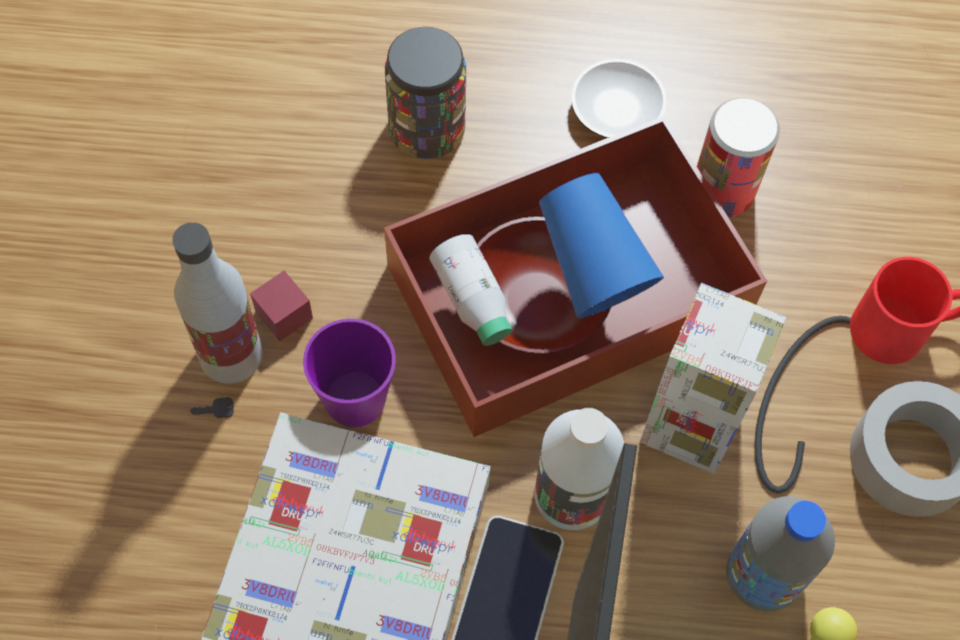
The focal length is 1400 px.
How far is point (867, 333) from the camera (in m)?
1.324
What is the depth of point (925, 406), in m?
1.291
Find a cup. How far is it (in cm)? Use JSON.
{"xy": [350, 370], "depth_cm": 132.5}
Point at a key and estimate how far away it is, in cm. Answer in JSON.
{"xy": [217, 408], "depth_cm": 131.1}
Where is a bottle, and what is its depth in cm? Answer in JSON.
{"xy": [214, 308], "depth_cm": 119.2}
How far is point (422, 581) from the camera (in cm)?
119.3
